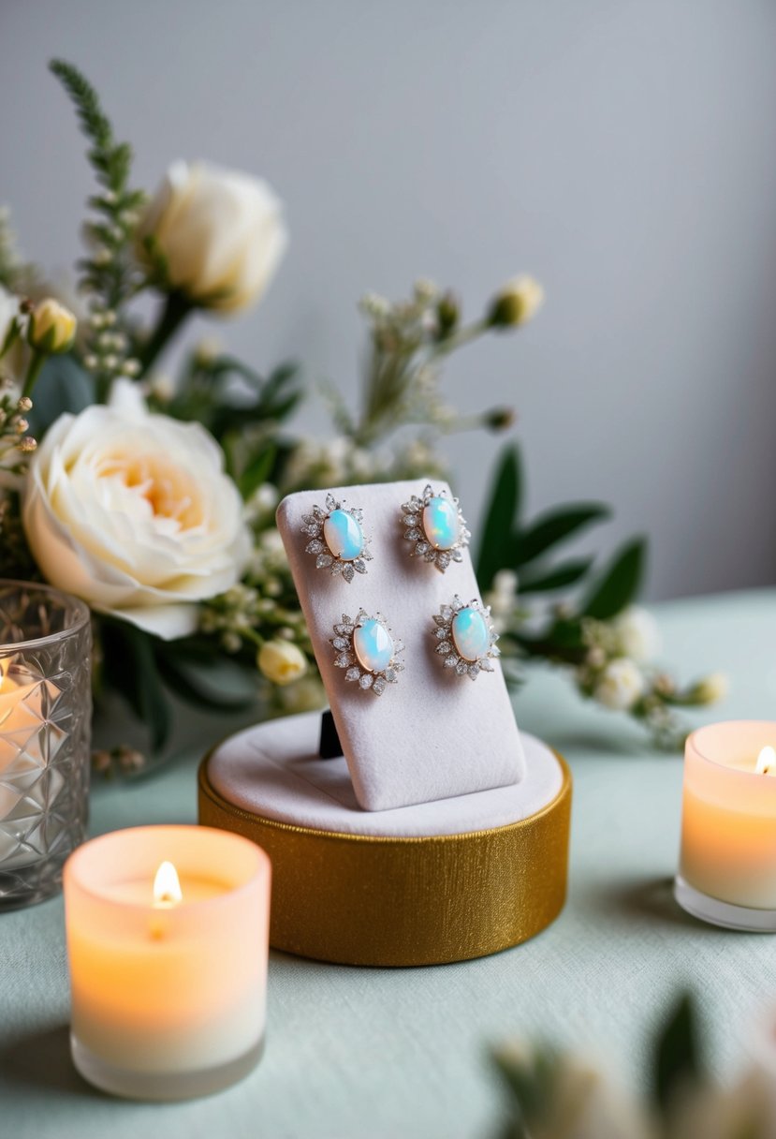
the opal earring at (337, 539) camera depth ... 0.457 metres
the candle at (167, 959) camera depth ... 0.388 metres
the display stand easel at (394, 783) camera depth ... 0.455 metres
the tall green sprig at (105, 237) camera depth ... 0.568 metres
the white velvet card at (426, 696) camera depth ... 0.470 metres
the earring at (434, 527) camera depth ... 0.474 metres
